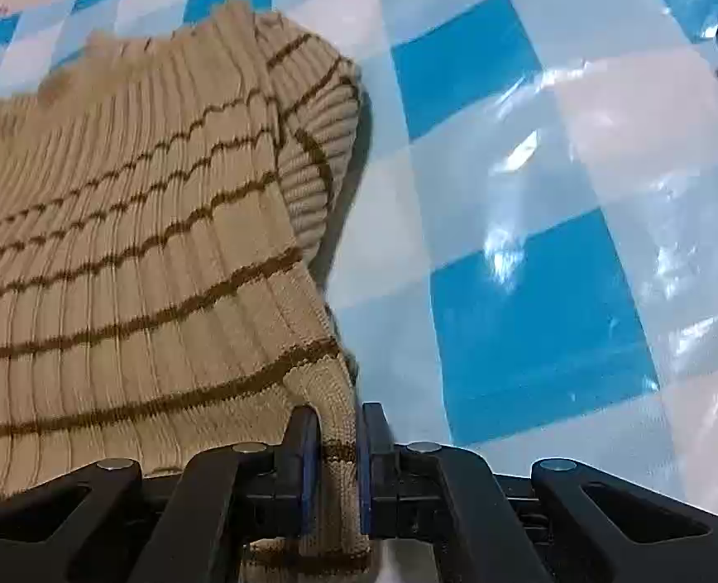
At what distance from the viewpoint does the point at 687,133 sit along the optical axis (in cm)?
16.4

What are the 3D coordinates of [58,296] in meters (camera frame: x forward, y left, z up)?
(0.186, 0.099, -0.002)

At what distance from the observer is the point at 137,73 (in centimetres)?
28.0

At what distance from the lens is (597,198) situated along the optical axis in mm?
167

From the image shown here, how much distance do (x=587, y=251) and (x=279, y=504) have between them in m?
0.11

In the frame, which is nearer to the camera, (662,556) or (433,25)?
(662,556)

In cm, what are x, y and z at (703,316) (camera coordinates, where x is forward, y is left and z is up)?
(13.9, -8.8, -0.7)

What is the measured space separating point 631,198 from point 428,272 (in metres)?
0.06

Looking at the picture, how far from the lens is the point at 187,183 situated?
198 millimetres

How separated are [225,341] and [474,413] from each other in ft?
0.22

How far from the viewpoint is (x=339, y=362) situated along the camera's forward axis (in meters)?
0.15

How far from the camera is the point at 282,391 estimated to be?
0.15 metres

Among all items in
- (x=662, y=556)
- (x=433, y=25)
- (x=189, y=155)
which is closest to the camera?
(x=662, y=556)

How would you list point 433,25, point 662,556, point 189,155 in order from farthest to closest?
1. point 433,25
2. point 189,155
3. point 662,556

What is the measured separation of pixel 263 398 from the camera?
5.92 inches

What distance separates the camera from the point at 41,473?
154mm

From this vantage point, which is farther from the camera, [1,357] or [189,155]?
[189,155]

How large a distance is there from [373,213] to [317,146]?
0.03 m

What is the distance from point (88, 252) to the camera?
194mm

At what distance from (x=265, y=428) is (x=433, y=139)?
11.6cm

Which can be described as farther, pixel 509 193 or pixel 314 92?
pixel 314 92

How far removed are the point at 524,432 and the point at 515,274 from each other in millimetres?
45

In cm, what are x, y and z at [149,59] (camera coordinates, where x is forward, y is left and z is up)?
(28.4, 10.6, 11.8)
